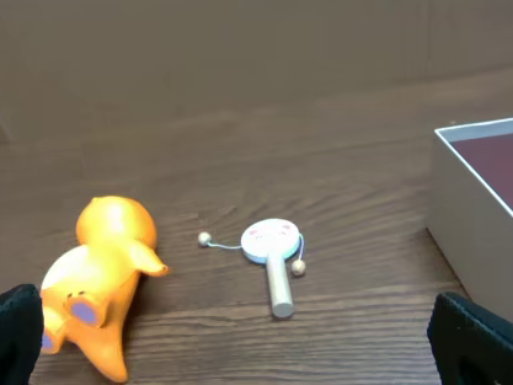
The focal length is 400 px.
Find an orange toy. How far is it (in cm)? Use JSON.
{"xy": [91, 279], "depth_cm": 24.7}
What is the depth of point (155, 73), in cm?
58.2
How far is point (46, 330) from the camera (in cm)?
24.8
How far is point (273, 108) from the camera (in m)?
0.587
